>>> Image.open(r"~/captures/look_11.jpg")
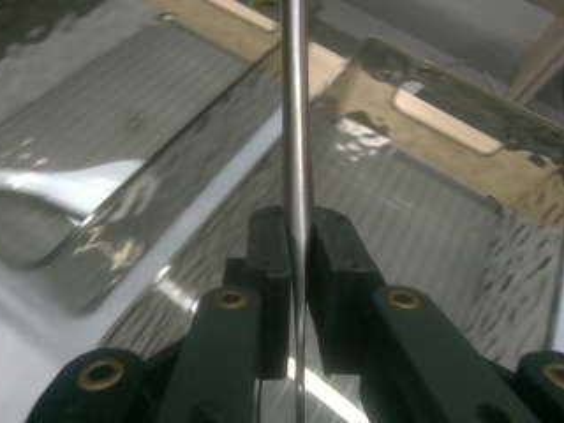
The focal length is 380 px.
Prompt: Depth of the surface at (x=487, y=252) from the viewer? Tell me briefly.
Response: Looks like 27.9 centimetres.

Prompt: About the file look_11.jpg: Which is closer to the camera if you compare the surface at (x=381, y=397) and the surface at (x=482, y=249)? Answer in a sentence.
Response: That would be the surface at (x=381, y=397).

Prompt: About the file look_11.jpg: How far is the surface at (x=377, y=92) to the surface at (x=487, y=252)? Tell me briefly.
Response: About 14.3 centimetres.

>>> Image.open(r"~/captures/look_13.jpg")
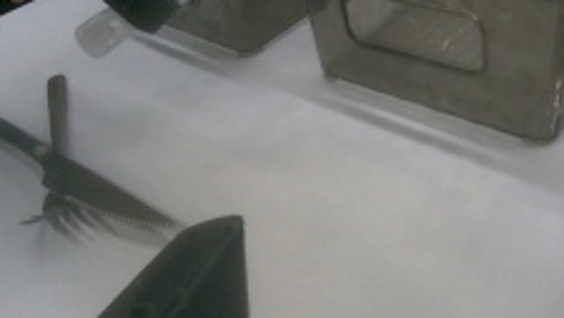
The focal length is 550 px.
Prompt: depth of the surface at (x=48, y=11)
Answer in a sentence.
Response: It's 52.1 centimetres away.

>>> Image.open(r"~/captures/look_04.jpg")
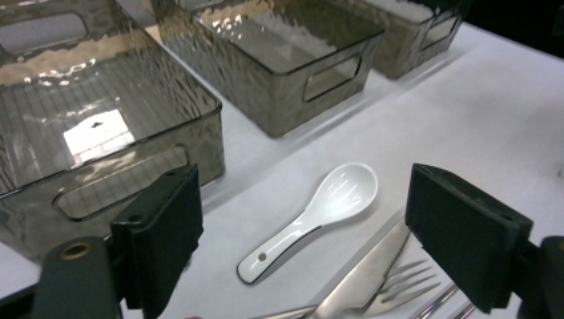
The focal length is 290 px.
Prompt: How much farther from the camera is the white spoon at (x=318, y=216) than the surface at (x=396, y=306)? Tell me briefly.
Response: Around 3.9 centimetres deeper.

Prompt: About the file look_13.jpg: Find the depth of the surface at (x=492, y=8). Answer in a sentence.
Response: I'd say 22.5 centimetres.

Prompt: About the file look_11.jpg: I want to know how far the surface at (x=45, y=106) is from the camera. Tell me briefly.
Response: Close to 27.5 centimetres.

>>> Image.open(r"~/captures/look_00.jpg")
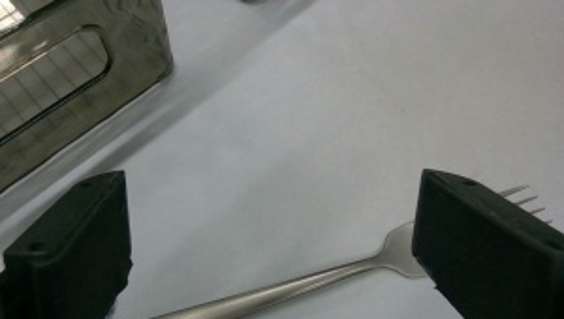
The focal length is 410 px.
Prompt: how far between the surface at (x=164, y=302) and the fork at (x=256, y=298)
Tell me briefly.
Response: Somewhere around 3.9 centimetres.

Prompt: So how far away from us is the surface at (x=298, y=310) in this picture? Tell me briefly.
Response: Estimated at 17.0 centimetres.

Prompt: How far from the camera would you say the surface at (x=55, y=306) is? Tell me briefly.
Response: Depth: 6.1 centimetres.

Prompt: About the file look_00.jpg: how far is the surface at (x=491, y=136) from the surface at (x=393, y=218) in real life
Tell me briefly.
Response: About 7.1 centimetres.

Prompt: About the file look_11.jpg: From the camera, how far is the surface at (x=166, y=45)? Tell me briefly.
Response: About 33.3 centimetres.

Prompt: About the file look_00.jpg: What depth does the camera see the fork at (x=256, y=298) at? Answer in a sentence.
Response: I'd estimate 16.9 centimetres.

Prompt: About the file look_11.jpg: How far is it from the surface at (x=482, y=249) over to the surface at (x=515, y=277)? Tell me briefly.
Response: approx 5.2 centimetres

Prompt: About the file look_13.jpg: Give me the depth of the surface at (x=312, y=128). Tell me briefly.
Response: Depth: 30.6 centimetres.

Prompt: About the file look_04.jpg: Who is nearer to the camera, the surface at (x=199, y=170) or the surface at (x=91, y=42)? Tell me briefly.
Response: The surface at (x=199, y=170).

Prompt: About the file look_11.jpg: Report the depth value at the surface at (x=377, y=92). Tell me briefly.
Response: Approximately 30.0 centimetres.

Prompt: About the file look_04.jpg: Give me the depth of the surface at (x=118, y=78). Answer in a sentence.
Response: The camera is 34.2 centimetres from the surface at (x=118, y=78).

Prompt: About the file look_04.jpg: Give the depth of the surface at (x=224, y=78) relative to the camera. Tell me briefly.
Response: Approximately 31.3 centimetres.

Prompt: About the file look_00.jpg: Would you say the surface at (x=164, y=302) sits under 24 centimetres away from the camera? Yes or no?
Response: yes

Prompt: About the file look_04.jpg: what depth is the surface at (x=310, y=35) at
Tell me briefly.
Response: Around 38.8 centimetres.

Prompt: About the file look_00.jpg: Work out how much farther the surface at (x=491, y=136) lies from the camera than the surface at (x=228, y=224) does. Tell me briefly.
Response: About 3.3 centimetres further away.

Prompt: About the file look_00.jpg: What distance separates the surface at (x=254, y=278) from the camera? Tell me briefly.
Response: Roughly 17.4 centimetres from the viewpoint.

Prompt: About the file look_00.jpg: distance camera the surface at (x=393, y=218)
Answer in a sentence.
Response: It's about 19.2 centimetres away.

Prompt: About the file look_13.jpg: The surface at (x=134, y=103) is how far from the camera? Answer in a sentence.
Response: I'd estimate 37.1 centimetres.

